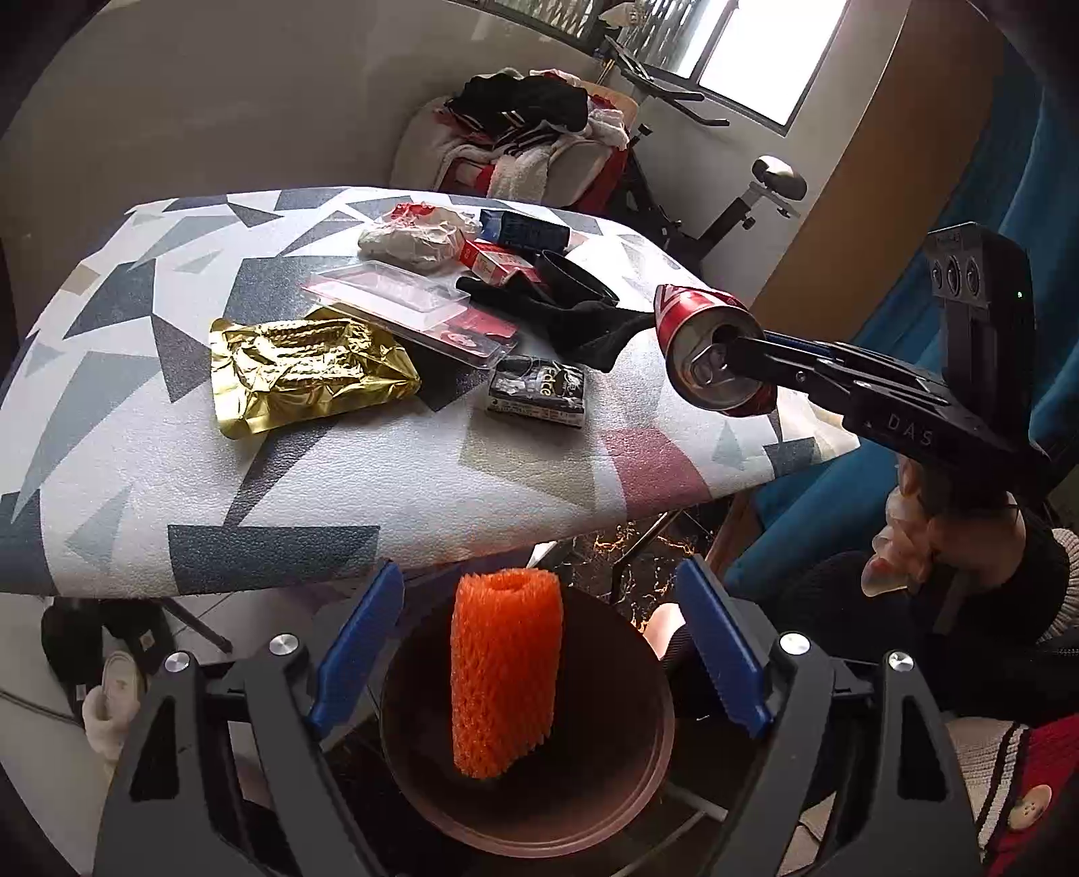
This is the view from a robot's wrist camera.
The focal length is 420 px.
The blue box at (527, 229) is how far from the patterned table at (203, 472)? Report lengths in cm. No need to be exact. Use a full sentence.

The actual distance between the patterned table at (203, 472) and the blue box at (527, 229) is close to 38 cm.

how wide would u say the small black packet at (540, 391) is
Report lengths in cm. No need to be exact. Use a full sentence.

Measured across, the small black packet at (540, 391) comes to 6 cm.

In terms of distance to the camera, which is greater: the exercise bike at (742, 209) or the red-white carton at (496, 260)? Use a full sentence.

Of the exercise bike at (742, 209) and the red-white carton at (496, 260), the one sitting further away is the exercise bike.

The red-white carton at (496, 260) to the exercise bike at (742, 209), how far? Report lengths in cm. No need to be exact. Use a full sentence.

Measured in 3D, the distance from the red-white carton at (496, 260) to the exercise bike at (742, 209) is 123 cm.

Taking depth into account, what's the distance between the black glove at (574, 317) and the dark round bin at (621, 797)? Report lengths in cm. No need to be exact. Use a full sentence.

The vector from the black glove at (574, 317) to the dark round bin at (621, 797) has a length of 42 cm.

